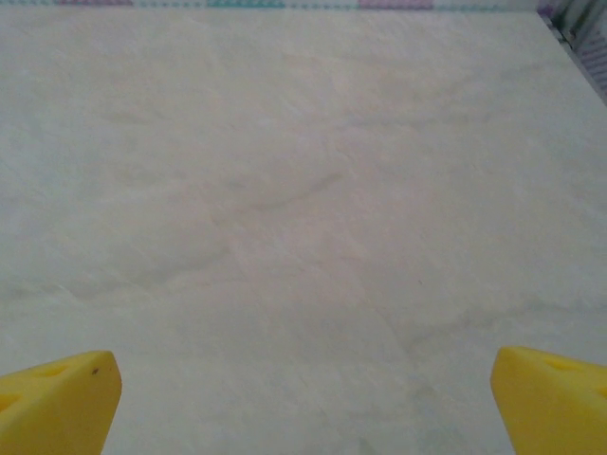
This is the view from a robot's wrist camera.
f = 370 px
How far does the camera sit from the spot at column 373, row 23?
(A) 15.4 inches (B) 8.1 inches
(A)
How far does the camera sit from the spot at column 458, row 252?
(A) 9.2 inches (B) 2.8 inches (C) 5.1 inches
(A)
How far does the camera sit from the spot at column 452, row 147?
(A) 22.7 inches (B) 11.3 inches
(B)
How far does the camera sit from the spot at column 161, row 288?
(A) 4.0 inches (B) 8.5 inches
(B)
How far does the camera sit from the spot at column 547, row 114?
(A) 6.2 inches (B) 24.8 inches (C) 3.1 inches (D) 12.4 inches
(D)
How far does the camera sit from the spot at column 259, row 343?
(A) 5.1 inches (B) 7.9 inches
(B)
